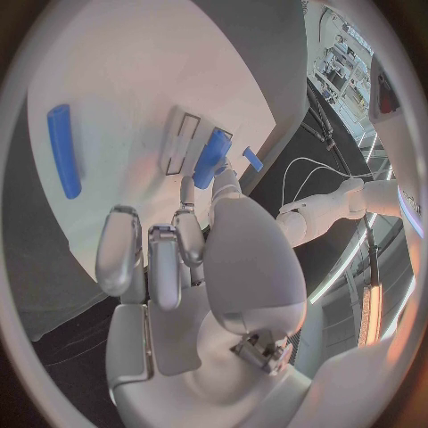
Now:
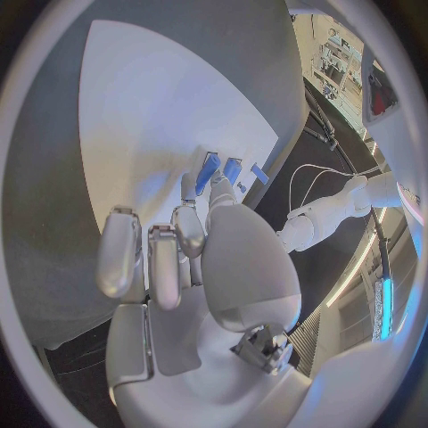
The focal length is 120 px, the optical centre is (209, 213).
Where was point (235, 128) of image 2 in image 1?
[229, 98]
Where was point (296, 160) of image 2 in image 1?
[292, 153]
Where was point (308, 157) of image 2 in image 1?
[304, 152]
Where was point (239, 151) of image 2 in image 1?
[231, 125]
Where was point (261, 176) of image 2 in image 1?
[255, 162]
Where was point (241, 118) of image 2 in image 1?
[236, 87]
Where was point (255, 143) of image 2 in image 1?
[251, 122]
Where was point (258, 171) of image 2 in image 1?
[251, 156]
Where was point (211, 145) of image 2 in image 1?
[196, 110]
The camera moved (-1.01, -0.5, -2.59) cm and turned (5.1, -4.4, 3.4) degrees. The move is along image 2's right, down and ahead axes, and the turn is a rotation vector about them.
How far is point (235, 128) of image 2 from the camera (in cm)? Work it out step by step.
Same point in image 1: (229, 98)
Lens distortion: too large to triangulate
Depth by eye ≈ 15.0 cm
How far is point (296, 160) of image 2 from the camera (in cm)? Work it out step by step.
Same point in image 1: (292, 153)
Lens distortion: too large to triangulate
Depth by eye ≈ 58.0 cm
